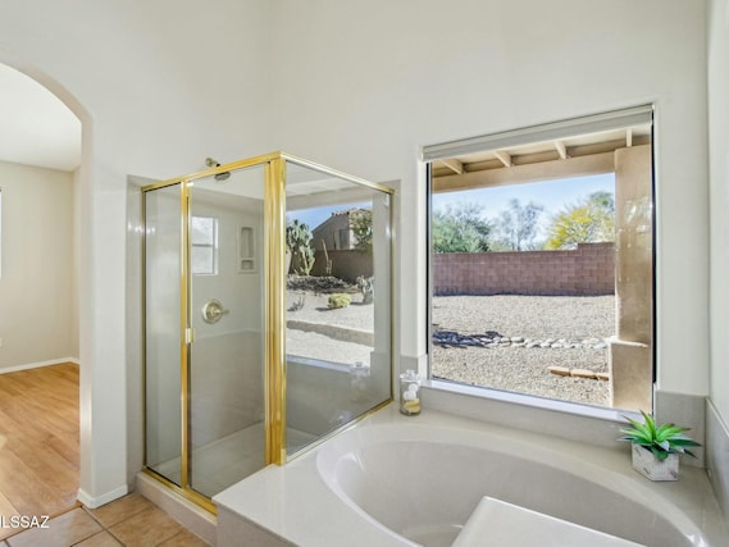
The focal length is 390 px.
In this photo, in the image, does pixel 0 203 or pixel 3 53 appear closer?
pixel 3 53

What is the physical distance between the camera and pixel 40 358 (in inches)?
192

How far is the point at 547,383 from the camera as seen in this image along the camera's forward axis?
6.76ft

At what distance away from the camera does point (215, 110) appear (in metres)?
2.52

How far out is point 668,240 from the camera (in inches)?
65.1

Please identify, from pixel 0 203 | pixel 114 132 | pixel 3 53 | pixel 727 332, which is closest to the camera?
pixel 727 332

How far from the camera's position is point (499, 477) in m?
1.76

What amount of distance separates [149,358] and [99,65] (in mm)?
1598

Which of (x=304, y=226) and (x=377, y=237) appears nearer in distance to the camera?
(x=304, y=226)

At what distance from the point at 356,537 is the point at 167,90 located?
2471 millimetres

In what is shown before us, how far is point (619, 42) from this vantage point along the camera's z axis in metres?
1.73

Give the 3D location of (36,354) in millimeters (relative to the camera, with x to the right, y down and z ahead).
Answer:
(-4296, 1056, 4852)

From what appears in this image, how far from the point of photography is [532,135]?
1.96 metres

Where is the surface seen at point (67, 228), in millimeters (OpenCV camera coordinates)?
(-4063, -612, 5082)

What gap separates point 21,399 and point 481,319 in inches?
174

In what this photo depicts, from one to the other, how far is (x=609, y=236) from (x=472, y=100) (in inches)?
38.0

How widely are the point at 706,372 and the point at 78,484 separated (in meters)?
3.17

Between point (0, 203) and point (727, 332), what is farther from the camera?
point (0, 203)

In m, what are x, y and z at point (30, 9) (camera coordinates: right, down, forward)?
(-1.55, -1.22, 1.72)

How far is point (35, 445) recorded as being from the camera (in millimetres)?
2651

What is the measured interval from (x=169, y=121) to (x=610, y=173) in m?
2.41

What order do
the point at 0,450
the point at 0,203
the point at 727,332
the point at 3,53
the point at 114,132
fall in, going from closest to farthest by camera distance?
the point at 727,332 < the point at 3,53 < the point at 114,132 < the point at 0,450 < the point at 0,203

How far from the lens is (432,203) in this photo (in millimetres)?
2365
